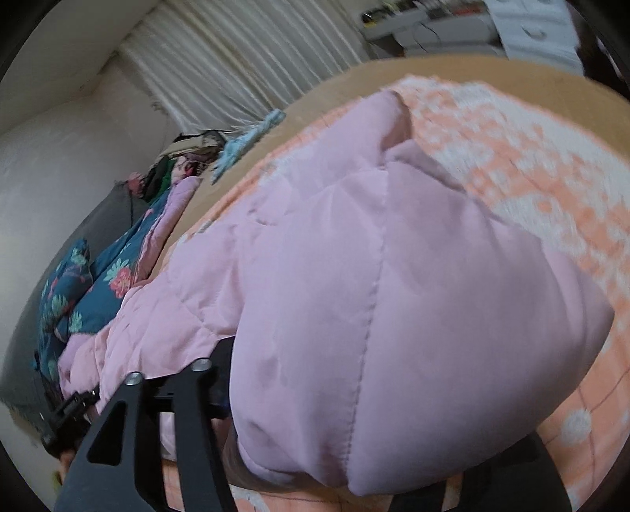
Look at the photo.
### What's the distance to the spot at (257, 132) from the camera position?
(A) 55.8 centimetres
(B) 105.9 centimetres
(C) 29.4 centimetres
B

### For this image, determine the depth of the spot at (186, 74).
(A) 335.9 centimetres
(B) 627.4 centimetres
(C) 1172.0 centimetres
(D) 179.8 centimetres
D

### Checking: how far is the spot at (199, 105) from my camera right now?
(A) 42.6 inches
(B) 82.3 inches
B

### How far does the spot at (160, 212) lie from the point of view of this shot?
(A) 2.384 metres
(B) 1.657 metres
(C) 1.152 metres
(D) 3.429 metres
C

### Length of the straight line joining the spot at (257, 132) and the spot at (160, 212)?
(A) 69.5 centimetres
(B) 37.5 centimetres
A

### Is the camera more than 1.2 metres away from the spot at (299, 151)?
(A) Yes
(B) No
B

